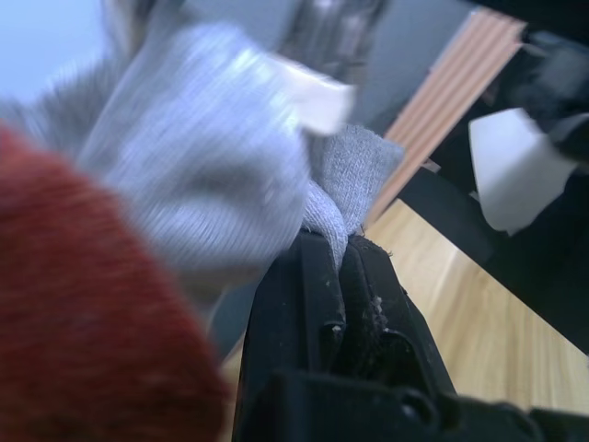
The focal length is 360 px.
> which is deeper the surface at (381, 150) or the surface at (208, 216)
The surface at (381, 150)
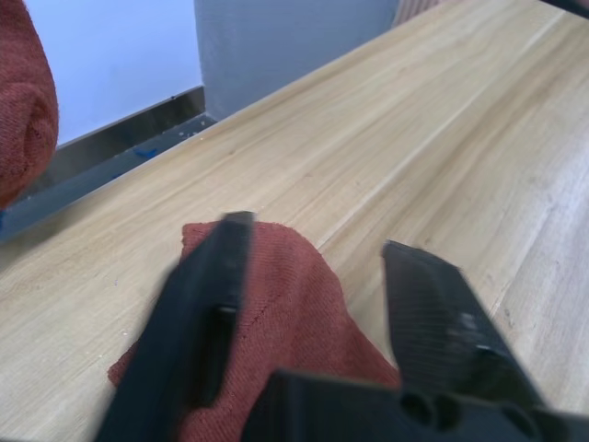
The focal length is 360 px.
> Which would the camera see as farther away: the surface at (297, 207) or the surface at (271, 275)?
The surface at (297, 207)
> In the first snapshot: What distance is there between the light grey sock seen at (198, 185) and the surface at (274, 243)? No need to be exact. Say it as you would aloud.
Two centimetres
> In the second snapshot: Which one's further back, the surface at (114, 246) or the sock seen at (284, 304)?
The surface at (114, 246)
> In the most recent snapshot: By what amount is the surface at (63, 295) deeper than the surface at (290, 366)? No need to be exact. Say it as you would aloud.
Four centimetres
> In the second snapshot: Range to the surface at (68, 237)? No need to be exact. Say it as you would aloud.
Seventeen centimetres
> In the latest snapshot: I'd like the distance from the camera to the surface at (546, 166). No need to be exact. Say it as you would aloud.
Twenty-three centimetres
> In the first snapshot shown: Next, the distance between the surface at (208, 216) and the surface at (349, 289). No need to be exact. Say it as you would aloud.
Three centimetres
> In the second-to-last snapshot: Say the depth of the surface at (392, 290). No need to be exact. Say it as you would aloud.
Seven centimetres
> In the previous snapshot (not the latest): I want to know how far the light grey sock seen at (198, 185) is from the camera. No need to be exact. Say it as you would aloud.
Six centimetres
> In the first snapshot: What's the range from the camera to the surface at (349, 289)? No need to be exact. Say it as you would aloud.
Seven centimetres
